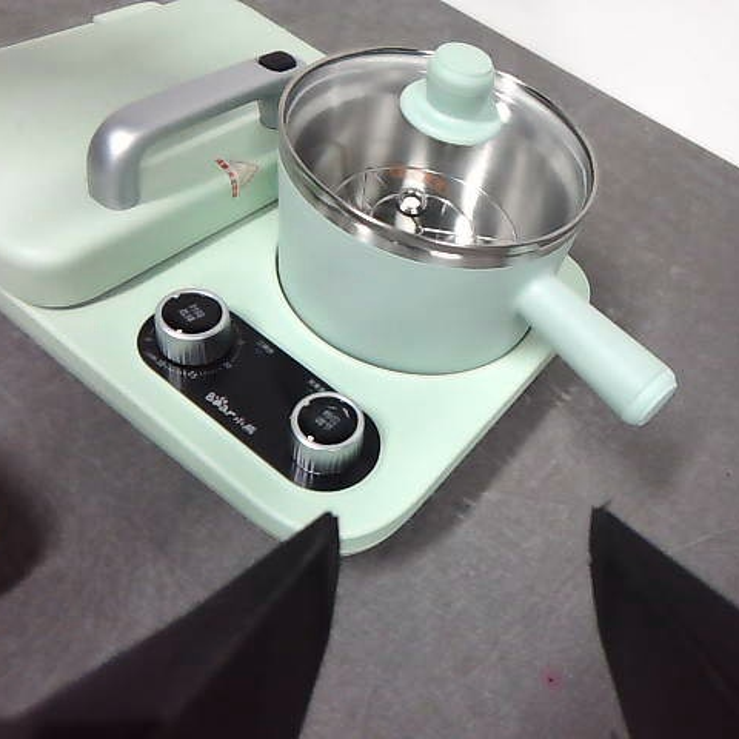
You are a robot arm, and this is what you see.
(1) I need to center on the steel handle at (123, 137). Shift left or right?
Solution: Left
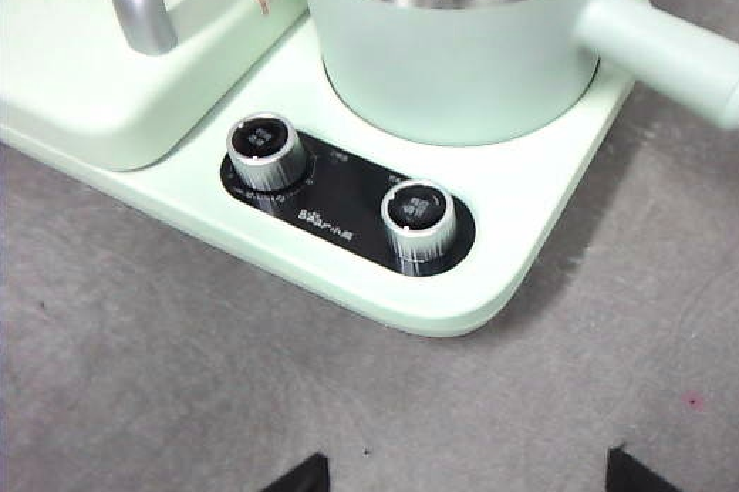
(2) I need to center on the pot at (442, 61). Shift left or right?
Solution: Left
